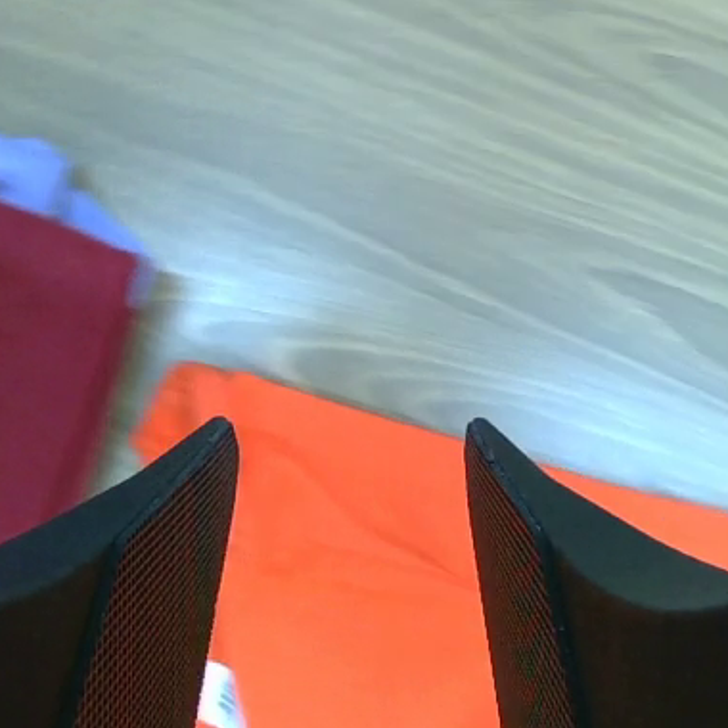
the white label at <217, 698> separation from fingertips (m): 0.180
